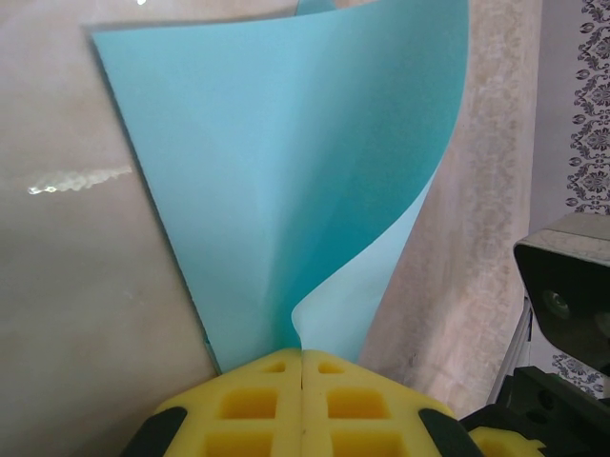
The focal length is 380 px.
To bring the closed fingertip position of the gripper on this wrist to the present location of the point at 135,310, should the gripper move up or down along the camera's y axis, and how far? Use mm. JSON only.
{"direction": "up", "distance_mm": 20}

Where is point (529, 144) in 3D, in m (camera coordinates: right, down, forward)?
(0.282, -0.107, 0.454)

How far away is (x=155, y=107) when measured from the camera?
0.215ft

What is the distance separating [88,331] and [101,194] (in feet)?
0.074

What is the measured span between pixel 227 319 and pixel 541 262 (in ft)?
0.291

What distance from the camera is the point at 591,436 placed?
10.4cm

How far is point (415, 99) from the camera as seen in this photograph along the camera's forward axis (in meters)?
0.109

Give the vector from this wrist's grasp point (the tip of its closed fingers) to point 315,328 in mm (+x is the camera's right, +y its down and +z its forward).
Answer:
(4, -8, 7)

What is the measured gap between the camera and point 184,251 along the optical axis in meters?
0.073

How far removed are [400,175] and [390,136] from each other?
12mm

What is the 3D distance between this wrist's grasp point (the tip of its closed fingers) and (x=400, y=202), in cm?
5.3

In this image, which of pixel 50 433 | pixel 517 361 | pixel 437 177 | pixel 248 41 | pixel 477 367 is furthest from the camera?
pixel 517 361

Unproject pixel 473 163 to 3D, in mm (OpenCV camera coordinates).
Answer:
(114, -45, 244)

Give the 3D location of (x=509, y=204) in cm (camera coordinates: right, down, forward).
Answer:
(20.8, -2.7, 36.9)

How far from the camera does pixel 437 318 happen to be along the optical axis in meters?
0.208

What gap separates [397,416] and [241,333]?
0.039 metres

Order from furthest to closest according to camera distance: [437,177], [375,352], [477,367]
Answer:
[477,367]
[437,177]
[375,352]

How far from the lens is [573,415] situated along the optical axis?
0.358ft

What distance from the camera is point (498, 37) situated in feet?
0.918

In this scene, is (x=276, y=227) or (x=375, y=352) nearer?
(x=276, y=227)

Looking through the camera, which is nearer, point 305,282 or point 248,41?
point 248,41

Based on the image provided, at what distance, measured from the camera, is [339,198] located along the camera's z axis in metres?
0.104

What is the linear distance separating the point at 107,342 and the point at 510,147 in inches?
14.96

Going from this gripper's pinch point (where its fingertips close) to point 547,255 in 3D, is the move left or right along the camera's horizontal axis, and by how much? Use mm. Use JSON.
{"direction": "right", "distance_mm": 68}

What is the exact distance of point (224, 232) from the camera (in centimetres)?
7.9

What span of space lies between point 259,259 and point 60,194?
43 mm
